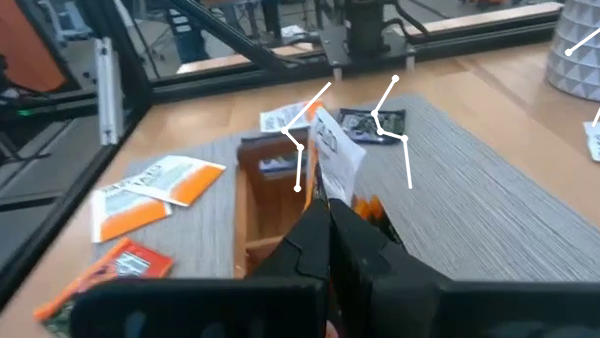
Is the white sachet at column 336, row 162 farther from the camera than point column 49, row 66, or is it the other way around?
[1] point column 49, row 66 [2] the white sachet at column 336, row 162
1
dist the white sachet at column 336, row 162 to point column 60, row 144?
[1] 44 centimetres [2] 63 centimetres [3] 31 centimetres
1
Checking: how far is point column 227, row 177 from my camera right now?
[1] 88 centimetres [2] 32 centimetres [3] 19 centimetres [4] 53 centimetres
2
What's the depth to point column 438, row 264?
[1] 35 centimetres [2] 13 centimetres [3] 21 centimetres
3
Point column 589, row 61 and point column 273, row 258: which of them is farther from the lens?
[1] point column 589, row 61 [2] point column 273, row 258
1
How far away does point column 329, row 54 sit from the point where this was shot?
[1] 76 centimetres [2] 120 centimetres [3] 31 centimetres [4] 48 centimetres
4
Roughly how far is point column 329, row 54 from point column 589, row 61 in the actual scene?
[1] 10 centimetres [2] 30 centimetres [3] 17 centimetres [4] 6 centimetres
2
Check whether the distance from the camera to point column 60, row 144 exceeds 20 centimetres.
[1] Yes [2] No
1
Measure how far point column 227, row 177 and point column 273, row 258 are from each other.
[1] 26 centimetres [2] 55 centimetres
1
